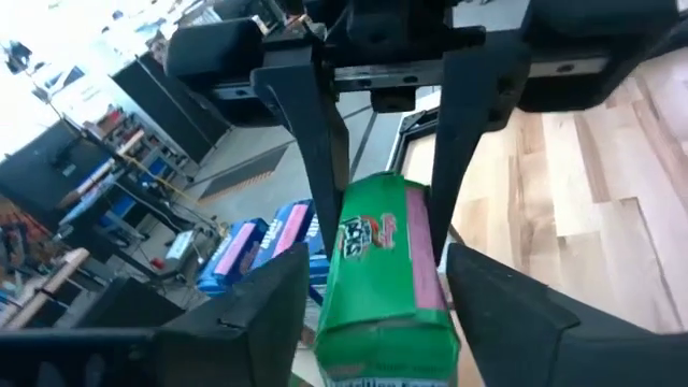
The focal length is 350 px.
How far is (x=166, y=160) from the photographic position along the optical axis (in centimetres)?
506.8

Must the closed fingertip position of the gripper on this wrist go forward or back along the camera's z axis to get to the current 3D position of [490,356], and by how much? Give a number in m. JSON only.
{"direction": "back", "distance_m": 0.029}

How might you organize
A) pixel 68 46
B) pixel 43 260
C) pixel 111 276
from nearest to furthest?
pixel 43 260
pixel 111 276
pixel 68 46

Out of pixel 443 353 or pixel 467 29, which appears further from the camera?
pixel 467 29

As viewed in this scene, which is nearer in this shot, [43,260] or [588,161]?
[588,161]

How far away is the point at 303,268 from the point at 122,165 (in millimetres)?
3531

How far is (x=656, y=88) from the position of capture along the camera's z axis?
0.498 m

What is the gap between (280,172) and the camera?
350.5cm

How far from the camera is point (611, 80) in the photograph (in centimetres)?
13.6

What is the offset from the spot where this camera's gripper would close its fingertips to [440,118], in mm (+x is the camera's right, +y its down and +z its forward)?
(24, -47, 16)

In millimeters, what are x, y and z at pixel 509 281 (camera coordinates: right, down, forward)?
(36, 19, 78)

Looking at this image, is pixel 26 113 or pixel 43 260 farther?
pixel 26 113

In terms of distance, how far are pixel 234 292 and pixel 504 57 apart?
110 mm

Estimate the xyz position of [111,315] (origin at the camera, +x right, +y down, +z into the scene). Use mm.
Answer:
(-1404, 707, 2054)

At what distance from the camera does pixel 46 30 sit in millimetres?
4254

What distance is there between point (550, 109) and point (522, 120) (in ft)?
1.700

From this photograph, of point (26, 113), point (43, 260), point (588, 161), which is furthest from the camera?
point (26, 113)

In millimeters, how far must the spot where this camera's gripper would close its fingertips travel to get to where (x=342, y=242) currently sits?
13

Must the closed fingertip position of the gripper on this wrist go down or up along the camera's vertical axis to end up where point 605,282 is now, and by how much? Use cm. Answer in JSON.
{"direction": "down", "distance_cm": 7.1}

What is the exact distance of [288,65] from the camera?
0.133 m

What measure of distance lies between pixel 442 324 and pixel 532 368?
0.022 metres

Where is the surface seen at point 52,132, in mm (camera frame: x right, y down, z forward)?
(-2321, -505, 2712)

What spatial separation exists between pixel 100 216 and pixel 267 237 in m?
3.193

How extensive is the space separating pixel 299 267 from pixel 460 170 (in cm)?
6.9

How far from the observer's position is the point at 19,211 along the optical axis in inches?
98.41

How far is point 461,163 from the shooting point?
0.125m

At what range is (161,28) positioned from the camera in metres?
5.006
